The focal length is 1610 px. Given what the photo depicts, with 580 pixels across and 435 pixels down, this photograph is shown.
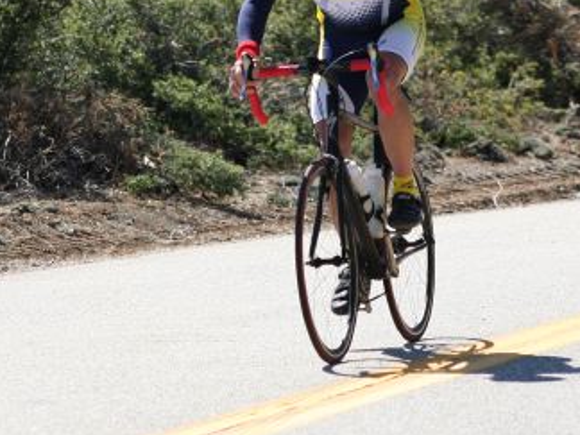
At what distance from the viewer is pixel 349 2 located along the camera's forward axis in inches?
307

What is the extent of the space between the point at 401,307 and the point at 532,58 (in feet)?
45.0

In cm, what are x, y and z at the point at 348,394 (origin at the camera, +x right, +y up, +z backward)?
(23, -72, -665)

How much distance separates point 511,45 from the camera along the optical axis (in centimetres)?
2135

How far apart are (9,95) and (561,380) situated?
751cm

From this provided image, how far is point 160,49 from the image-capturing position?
52.0 feet

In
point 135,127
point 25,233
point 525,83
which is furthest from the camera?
point 525,83

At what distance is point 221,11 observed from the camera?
648 inches

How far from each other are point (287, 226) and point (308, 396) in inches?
270

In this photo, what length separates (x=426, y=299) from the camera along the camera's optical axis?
814 centimetres

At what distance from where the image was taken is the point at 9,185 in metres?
13.0

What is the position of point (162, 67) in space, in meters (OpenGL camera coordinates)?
(-1.27, 1.49, -15.90)

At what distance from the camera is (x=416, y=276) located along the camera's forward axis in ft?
26.6

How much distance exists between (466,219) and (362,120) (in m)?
6.01

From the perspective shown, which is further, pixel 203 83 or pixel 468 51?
pixel 468 51

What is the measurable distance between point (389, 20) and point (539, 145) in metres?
10.5

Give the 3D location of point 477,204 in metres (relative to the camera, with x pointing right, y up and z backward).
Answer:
(1.73, 0.12, -15.07)

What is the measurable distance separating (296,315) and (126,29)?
722 cm

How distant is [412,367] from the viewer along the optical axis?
23.9 ft

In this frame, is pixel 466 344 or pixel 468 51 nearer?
pixel 466 344

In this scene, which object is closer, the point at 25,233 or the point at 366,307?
the point at 366,307

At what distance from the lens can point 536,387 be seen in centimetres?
686

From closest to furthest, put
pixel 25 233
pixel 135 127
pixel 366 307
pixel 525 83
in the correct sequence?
pixel 366 307 < pixel 25 233 < pixel 135 127 < pixel 525 83
